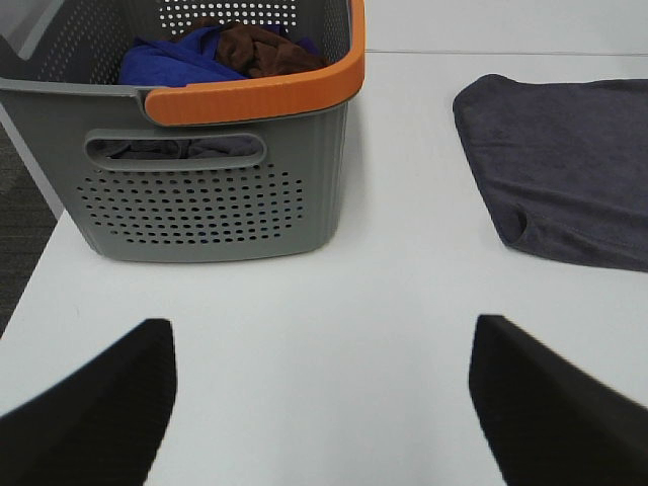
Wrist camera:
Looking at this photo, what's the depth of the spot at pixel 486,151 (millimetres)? 559 millimetres
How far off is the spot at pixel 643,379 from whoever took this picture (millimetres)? 382 millimetres
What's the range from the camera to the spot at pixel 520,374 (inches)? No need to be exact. 4 inches
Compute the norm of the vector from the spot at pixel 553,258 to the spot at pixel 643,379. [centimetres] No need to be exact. 12 centimetres
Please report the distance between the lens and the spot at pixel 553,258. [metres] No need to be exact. 0.46 metres
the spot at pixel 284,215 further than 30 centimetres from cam yep
